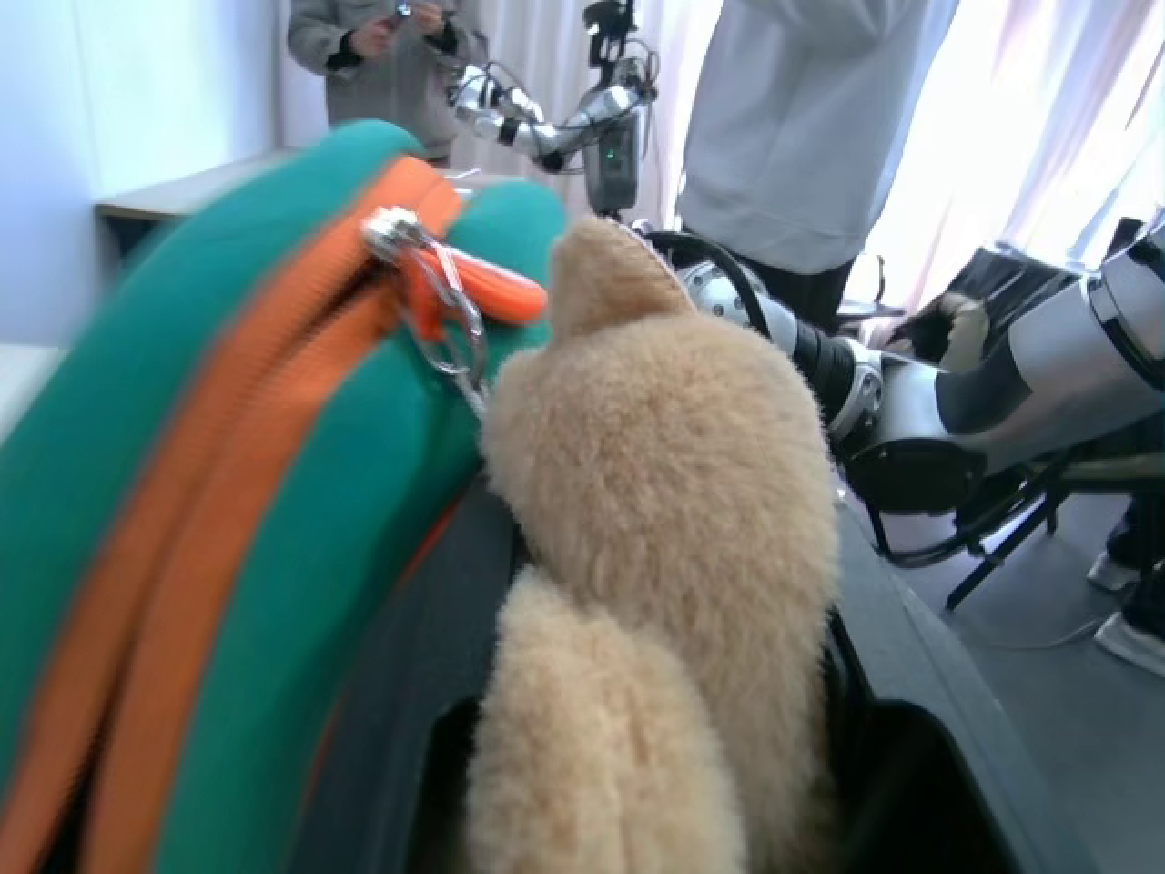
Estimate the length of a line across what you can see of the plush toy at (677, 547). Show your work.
Real span ≈ 2.8 cm
Edge pixels: (528, 545), (837, 551)
Apparent span = sqrt((837 - 528)^2 + (551 - 545)^2) = 309 px
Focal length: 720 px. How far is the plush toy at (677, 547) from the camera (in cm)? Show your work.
Depth = focal length * real span / apparent span = 720 * 2.8 / 309 = 6.5 cm
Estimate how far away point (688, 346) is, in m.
0.07
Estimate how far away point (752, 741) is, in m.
0.06
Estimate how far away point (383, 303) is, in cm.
9.4
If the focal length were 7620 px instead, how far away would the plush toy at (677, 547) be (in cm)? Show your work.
Depth = focal length * real span / apparent span = 7620 * 2.8 / 309 = 69.0 cm
